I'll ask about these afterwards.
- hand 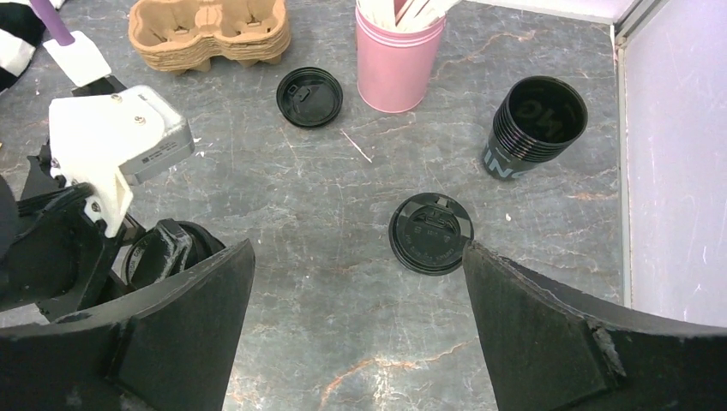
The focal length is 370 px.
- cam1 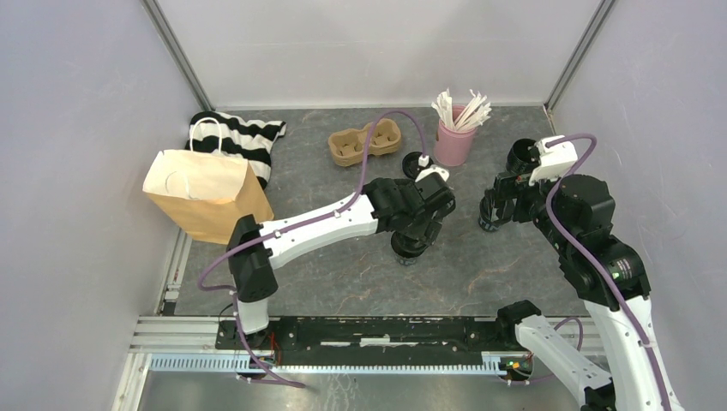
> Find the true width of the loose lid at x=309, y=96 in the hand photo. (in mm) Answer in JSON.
{"value_mm": 95}
